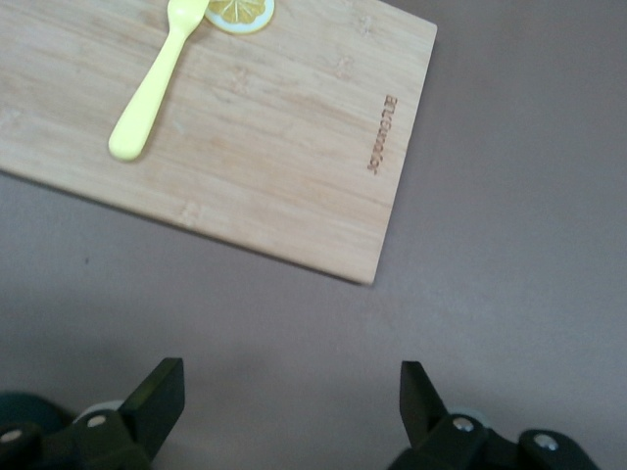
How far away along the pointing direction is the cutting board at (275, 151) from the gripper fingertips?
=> 13.4 cm
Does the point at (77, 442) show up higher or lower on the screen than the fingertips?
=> lower
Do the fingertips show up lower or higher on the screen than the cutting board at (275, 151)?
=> lower
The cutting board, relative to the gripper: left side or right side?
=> left
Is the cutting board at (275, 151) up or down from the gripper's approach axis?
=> up
